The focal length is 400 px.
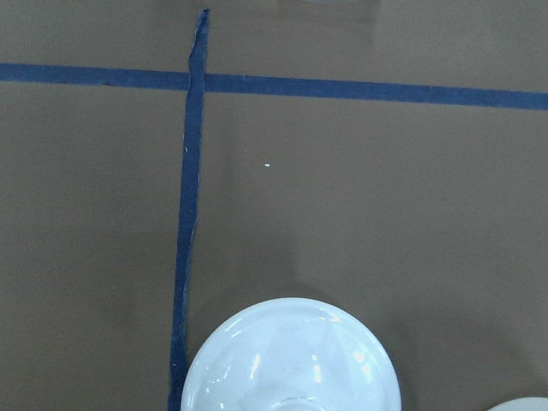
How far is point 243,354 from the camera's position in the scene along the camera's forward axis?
19.5cm

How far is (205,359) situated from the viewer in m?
0.195

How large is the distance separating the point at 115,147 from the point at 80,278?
0.070 meters

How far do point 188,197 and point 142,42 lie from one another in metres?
0.087

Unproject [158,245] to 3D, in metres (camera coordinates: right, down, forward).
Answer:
(-0.060, 0.019, 0.207)

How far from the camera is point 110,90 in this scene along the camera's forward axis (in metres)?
0.210

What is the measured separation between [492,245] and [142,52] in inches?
8.42

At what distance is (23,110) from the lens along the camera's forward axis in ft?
0.681

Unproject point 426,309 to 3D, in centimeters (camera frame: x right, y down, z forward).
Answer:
(8.1, 5.4, 21.1)

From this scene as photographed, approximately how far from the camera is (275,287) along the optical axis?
20.8 centimetres

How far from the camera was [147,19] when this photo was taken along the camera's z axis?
0.213 m

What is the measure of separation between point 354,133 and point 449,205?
64 millimetres

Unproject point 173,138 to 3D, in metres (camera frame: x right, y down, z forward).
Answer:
(-0.053, -0.037, 0.210)

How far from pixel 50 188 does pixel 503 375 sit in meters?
0.258

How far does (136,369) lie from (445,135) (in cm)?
20.4

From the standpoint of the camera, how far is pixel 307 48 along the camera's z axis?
0.215m

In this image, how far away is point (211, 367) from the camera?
19.4cm

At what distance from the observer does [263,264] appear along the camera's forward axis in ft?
0.685
